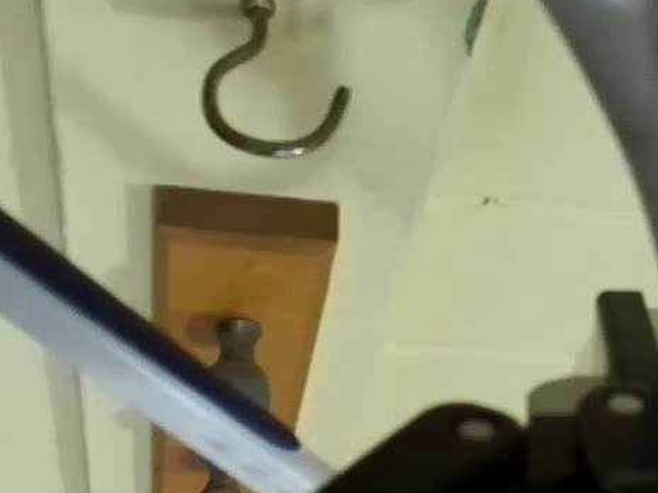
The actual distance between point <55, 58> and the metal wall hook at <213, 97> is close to 5 cm.
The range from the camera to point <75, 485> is 44 cm.
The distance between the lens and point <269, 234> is 26 cm.
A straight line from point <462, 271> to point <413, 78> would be 11 cm long.
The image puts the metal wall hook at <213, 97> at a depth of 20 cm.
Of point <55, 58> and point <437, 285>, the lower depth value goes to point <55, 58>.
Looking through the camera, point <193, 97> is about 23 cm away.
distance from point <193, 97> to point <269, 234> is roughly 4 cm
